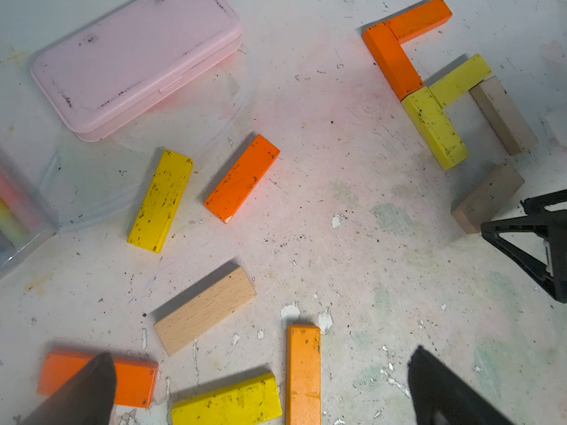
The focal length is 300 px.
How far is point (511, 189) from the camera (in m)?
0.33
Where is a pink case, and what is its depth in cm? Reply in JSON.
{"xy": [109, 71], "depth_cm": 28.3}
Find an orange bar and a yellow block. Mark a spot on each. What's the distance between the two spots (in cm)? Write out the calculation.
Orange bar: at (384, 47), depth ≈ 34.8 cm
Yellow block: at (151, 228), depth ≈ 27.2 cm
Offset across the image ≈ 30.8 cm
Depth offset = 34.8 − 27.2 = 7.6 cm
Straight-line distance = √(offset across the image² + depth offset²) = √(30.8² + 7.6²) = 31.7 cm
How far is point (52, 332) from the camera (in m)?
0.26
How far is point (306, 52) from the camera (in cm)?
34.9
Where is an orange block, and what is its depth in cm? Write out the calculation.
Location: (234, 189)
Opposite edges: (214, 214), (269, 142)
Apparent size = √((269 − 214)² + (214 − 142)²) = 91 px
Physical size ≈ 8.6 cm
Distance = focal length × physical size / apparent size = 300 × 8.6 / 91 = 28.4 cm
